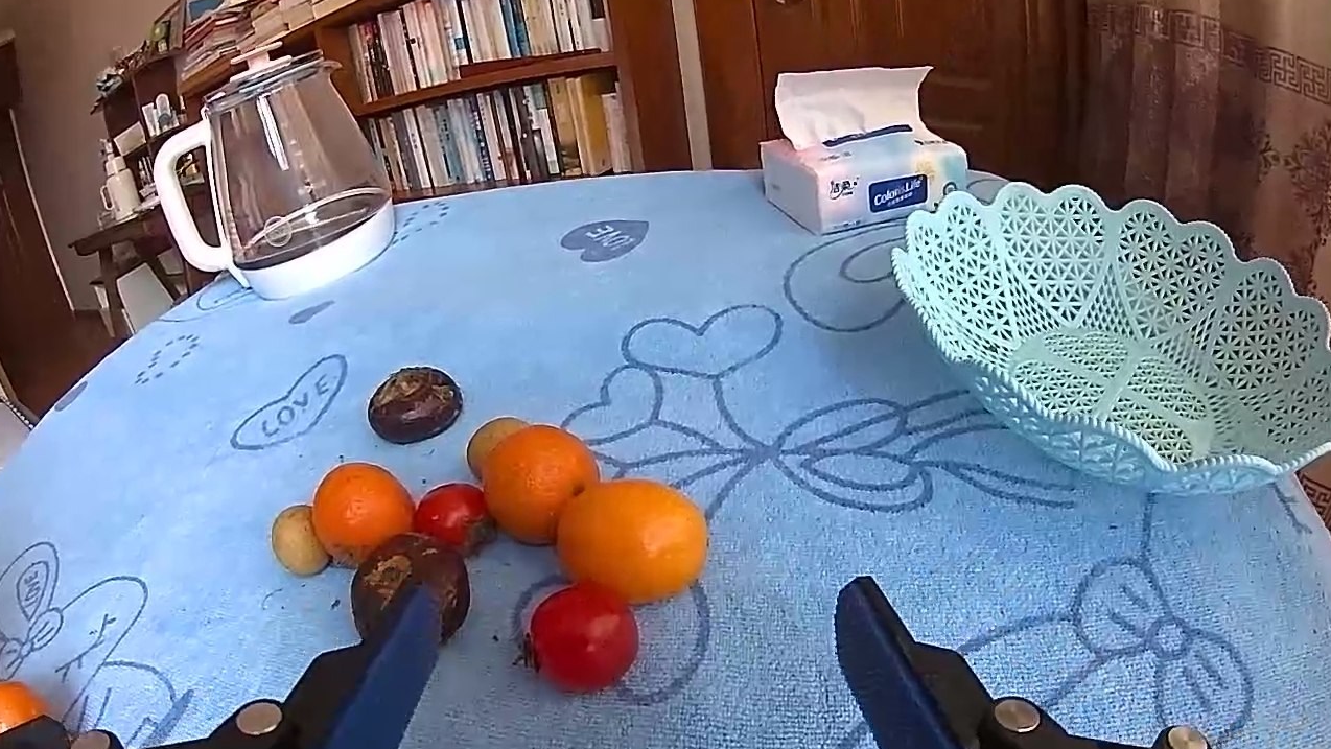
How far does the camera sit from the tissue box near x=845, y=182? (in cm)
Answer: Depth: 37.2 centimeters.
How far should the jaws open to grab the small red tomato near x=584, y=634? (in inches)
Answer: Just about 1.1 inches.
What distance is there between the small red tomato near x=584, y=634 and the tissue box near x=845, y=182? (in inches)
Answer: My estimate is 13.0 inches.
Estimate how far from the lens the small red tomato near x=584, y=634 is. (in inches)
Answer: It's 6.2 inches away.
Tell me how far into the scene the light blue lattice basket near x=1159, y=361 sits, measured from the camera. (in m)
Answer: Approximately 0.229 meters.
